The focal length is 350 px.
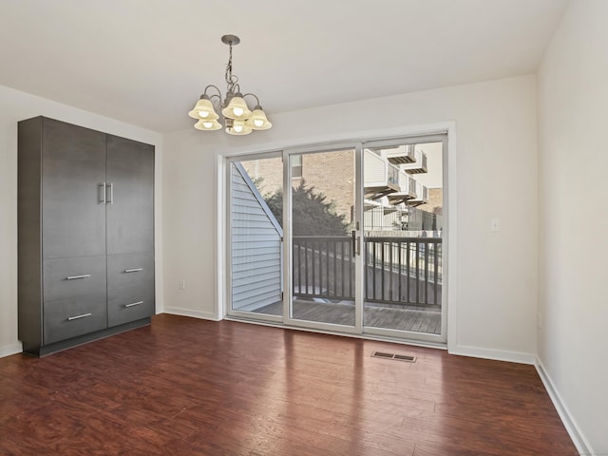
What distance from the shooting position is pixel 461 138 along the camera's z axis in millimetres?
3201

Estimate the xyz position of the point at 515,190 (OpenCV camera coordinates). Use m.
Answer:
(1.80, -0.32, 3.00)

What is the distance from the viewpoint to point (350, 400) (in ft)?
7.63

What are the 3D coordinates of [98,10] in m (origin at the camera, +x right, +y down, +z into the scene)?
(-1.23, -1.30, 2.11)

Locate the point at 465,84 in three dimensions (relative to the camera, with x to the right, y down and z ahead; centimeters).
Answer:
(146, -130, 318)

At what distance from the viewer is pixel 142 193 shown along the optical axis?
4.07 metres

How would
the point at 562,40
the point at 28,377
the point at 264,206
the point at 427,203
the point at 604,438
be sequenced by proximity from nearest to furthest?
the point at 604,438 < the point at 562,40 < the point at 28,377 < the point at 427,203 < the point at 264,206

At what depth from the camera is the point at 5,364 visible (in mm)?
2961

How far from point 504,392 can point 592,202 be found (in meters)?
1.45

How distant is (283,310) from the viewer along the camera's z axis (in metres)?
4.11

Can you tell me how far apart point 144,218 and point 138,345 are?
4.74 ft

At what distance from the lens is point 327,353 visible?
3.20 metres

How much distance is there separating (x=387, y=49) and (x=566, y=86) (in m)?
1.17

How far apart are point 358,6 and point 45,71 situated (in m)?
2.60

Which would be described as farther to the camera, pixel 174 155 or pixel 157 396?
pixel 174 155

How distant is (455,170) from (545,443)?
214 centimetres

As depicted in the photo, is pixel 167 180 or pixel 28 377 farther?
pixel 167 180

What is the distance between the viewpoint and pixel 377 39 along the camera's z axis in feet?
8.00

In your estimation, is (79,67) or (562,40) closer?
(562,40)

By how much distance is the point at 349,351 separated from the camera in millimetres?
3273

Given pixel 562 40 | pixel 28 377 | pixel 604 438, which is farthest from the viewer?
pixel 28 377

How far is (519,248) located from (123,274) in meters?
3.91

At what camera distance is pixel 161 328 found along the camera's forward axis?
405cm
